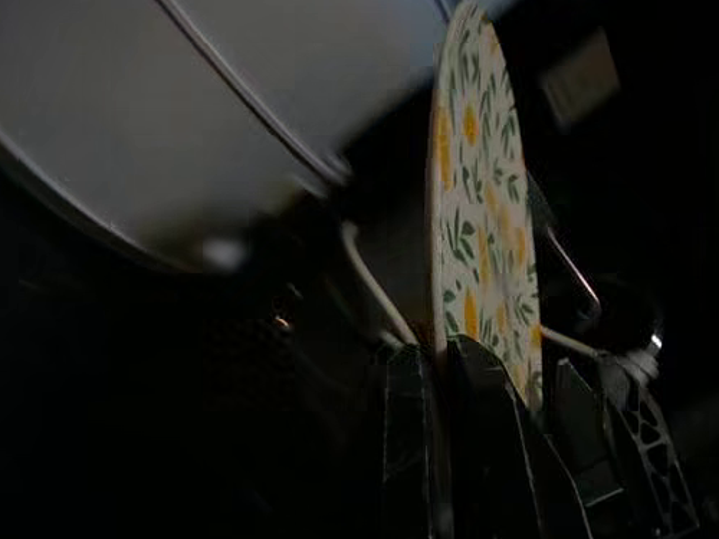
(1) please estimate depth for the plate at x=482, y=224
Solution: Roughly 6.9 inches
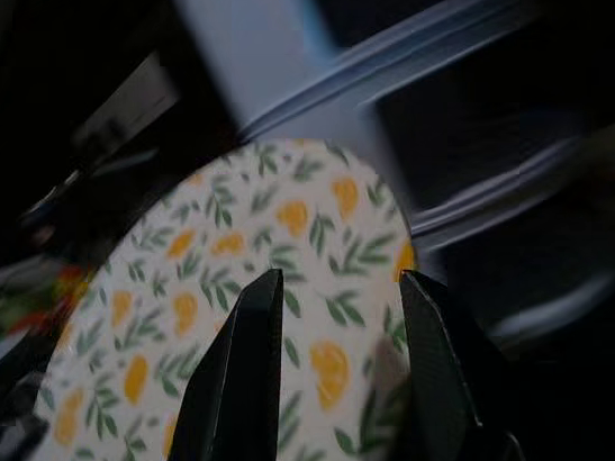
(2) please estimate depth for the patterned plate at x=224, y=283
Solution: Roughly 7.6 inches
